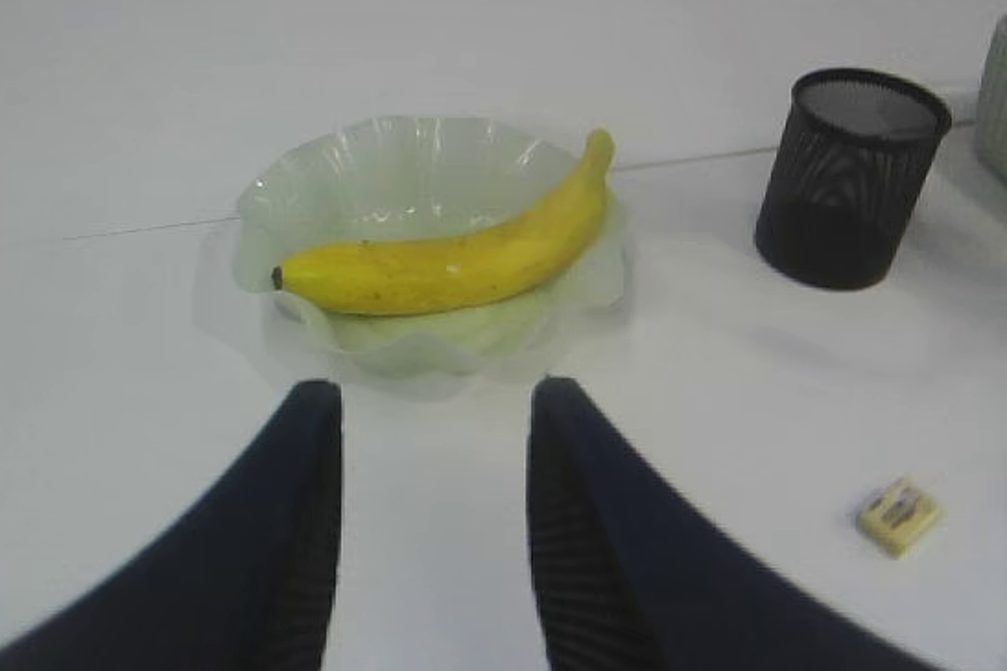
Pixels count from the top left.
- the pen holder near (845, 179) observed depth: 49.6 centimeters
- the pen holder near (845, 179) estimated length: 13.0 centimeters
